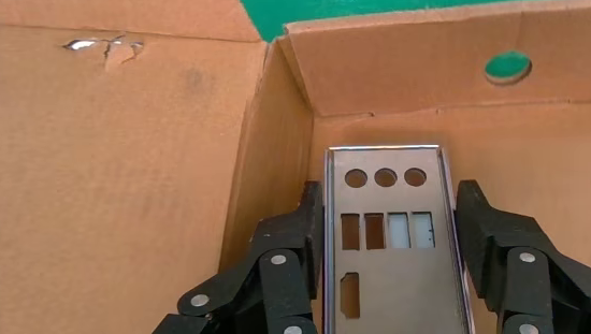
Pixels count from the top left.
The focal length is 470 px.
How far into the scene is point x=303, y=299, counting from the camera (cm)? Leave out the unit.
10.2
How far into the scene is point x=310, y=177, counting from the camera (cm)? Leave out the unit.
20.0
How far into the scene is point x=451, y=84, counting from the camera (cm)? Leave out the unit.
18.8
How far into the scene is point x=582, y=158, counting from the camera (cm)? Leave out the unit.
17.4
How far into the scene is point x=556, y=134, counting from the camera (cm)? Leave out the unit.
18.2
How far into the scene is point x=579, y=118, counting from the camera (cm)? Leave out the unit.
18.3
